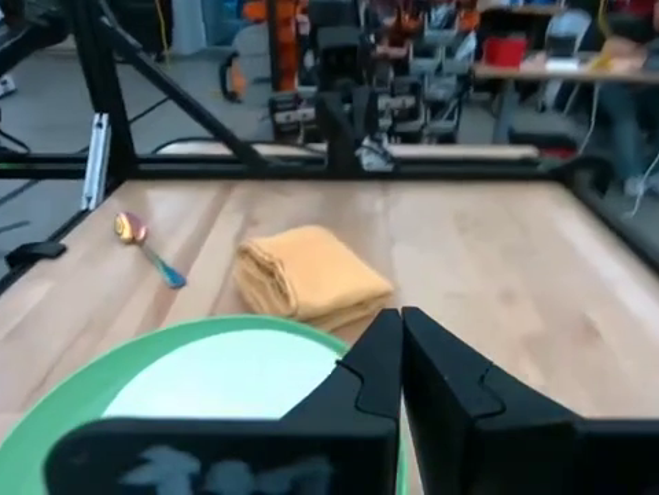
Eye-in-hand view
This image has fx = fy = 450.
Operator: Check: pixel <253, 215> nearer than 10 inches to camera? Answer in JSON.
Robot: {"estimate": false}
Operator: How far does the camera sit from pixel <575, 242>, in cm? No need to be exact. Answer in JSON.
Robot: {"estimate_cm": 55}
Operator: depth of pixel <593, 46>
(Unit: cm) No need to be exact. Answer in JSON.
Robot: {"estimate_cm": 251}
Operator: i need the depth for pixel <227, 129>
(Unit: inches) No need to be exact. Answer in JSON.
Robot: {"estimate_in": 28}
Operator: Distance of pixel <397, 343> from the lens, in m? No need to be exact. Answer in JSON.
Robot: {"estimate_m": 0.08}
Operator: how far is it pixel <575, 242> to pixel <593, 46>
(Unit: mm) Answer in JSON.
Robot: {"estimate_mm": 2617}
